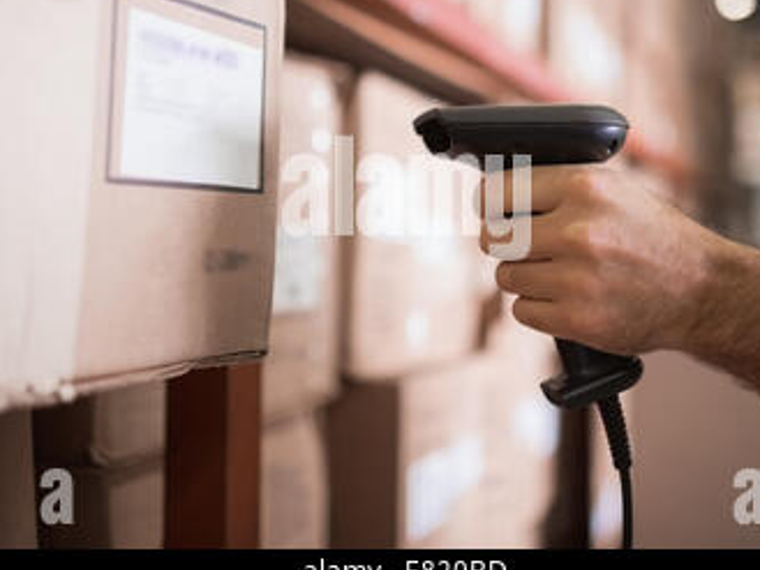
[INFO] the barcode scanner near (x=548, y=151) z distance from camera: 26.5 in
